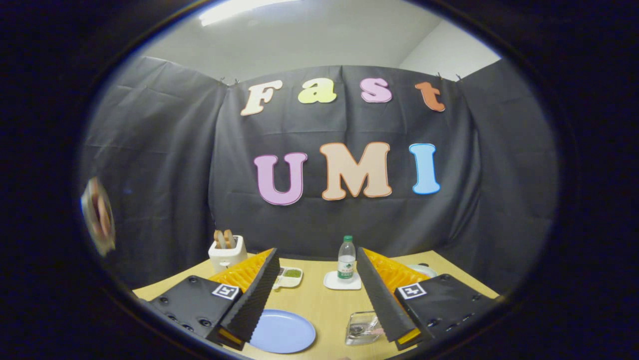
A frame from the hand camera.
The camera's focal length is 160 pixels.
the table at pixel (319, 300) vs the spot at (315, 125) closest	the table at pixel (319, 300)
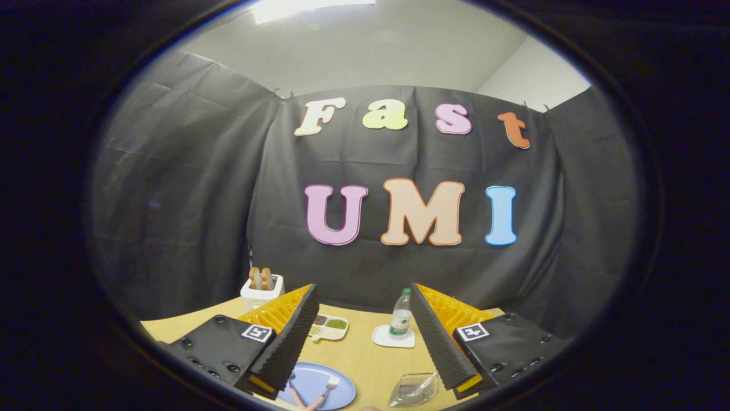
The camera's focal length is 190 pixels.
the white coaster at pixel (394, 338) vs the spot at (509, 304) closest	the white coaster at pixel (394, 338)
